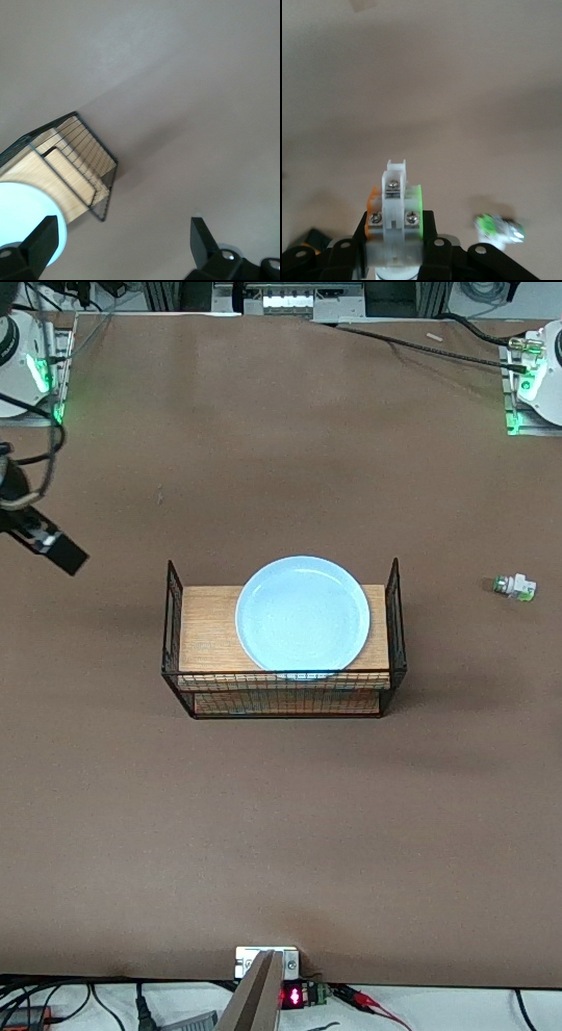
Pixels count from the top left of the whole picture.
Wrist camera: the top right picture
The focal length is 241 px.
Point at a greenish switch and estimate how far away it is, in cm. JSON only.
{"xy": [499, 227], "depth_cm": 33.7}
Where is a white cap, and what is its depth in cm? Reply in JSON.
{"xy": [494, 238], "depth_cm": 32.9}
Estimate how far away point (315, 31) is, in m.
0.240
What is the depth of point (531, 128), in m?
0.284
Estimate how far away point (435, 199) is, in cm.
34.6
